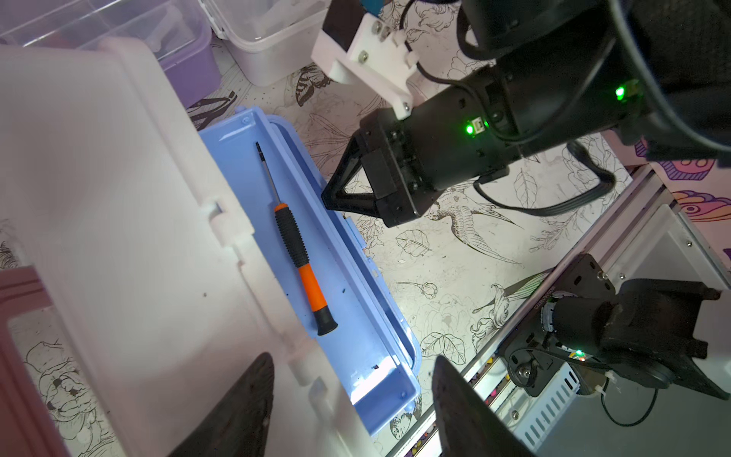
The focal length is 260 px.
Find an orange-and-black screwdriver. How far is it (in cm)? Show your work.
Location: (301, 253)
Edge pixels: (257, 142), (328, 332)
Apparent span = sqrt((328 - 257)^2 + (332 - 142)^2) = 203 px
Real span: about 20.7 cm
Distance = focal length * real span / apparent span = 260 * 20.7 / 203 = 26.5 cm
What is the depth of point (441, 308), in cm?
32.9
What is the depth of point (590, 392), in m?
0.35
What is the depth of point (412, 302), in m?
0.32
